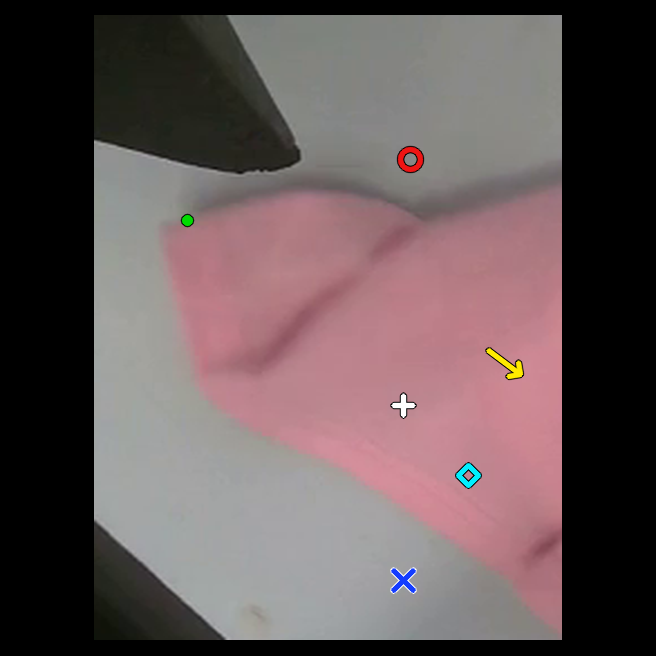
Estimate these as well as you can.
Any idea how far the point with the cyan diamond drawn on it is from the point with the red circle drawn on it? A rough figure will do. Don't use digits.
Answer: four inches
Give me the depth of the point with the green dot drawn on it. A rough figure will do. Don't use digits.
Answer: twelve inches
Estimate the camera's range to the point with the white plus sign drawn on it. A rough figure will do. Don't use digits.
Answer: twelve inches
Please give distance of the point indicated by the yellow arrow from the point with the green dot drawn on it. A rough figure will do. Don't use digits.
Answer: five inches
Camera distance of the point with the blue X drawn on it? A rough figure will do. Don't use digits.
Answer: twelve inches
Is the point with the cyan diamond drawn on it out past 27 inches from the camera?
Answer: no
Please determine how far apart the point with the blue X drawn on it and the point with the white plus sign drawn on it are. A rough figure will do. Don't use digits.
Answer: three inches
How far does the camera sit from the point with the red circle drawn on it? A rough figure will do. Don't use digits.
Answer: eleven inches
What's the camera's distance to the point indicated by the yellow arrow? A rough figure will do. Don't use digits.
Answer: eleven inches
